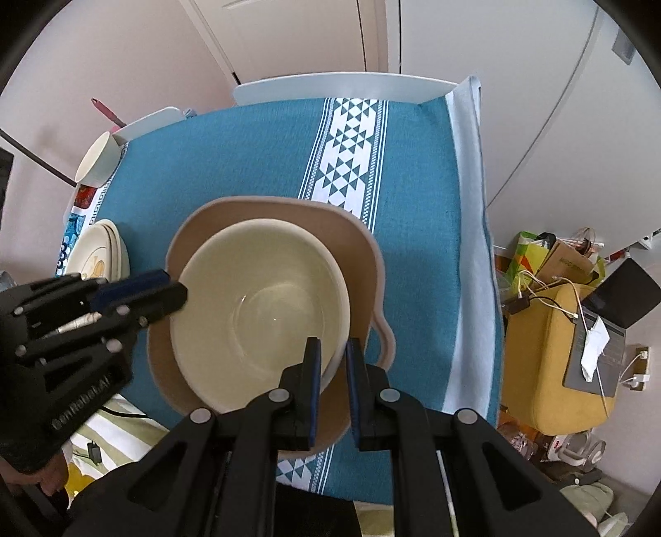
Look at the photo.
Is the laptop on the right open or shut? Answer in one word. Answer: Open
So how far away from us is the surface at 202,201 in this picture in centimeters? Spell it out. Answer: Twenty-four centimetres.
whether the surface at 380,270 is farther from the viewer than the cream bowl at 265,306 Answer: No.
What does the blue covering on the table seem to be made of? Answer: Woven fabric
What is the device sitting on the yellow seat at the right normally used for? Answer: It is a laptop, normally used for computing tasks such as typing, browsing and running programs.
